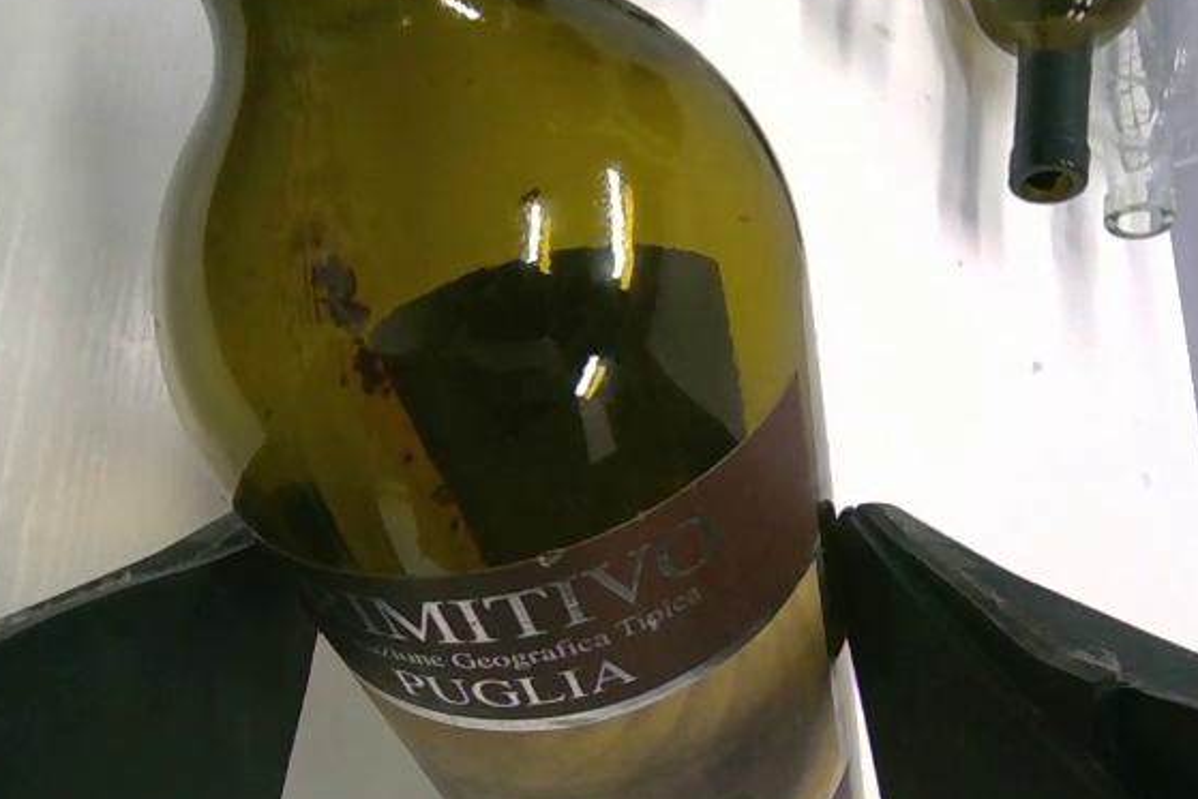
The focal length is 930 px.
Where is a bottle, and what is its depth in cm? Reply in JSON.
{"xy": [487, 328], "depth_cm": 8.7}
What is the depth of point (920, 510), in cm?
35.0
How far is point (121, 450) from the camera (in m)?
0.192
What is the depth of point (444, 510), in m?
0.092
